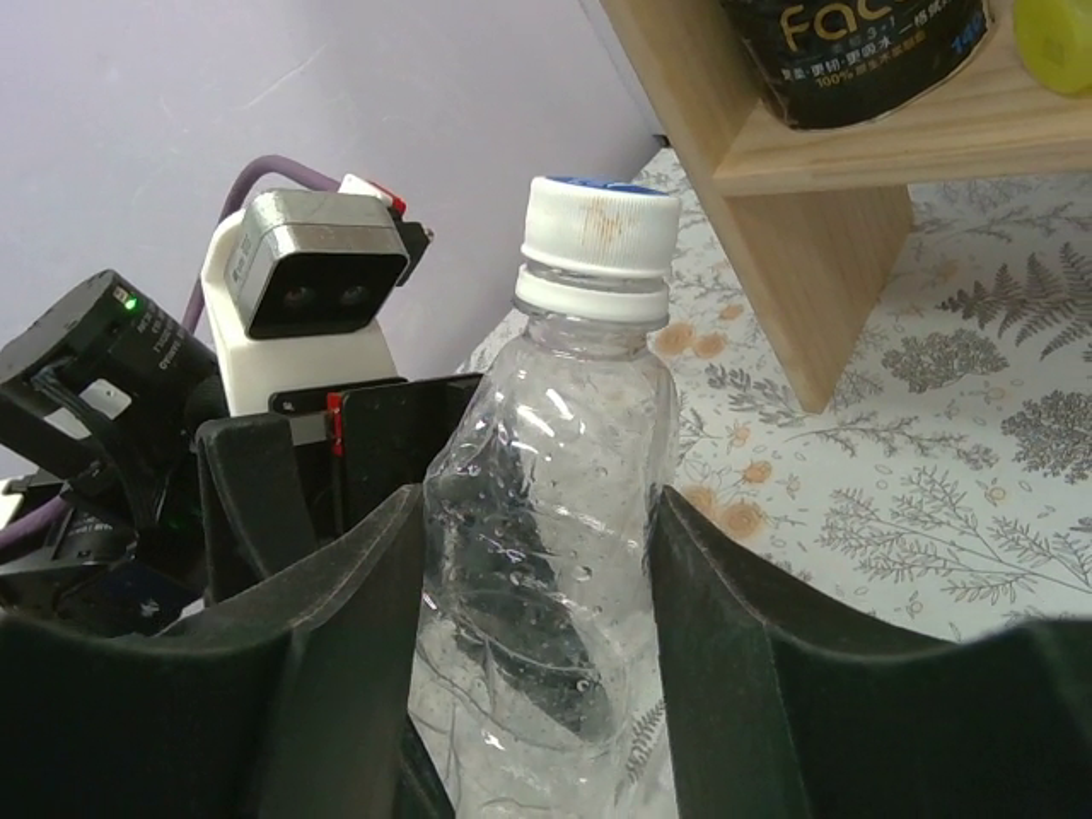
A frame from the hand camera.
(1) Which of these two is further from the camera: the cap at pixel 589,226, the bottle at pixel 536,695?
Solution: bottle
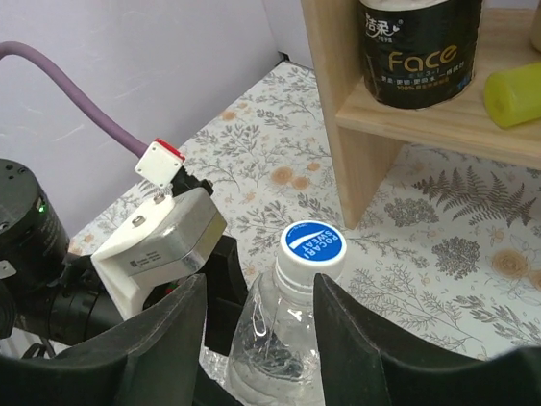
(2) Which of these two is further from the camera: the bottle at pixel 526,93, the cap at pixel 312,247?
Solution: bottle
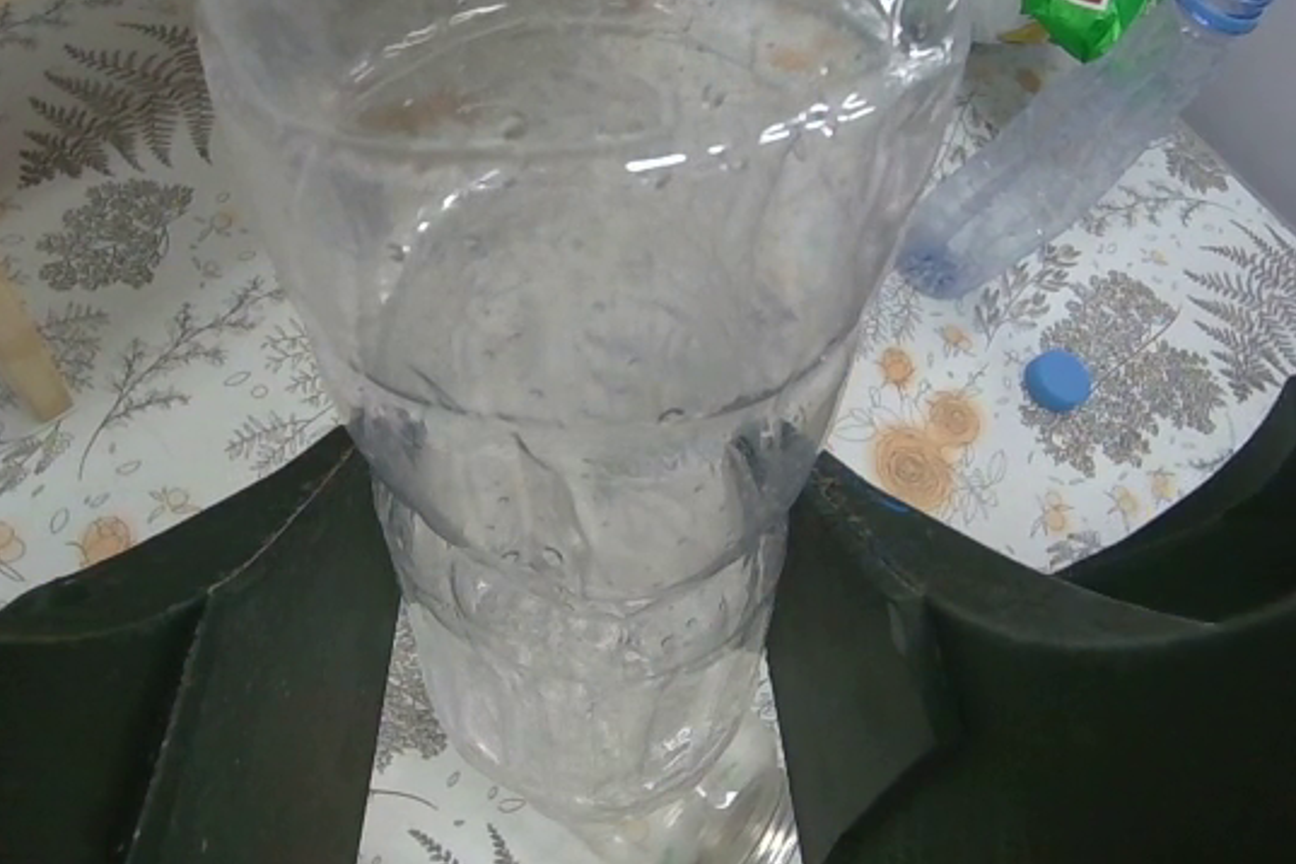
(3) Which of these two is further from the camera: the bottle at pixel 1101,112, the cap at pixel 1058,382?
Solution: cap
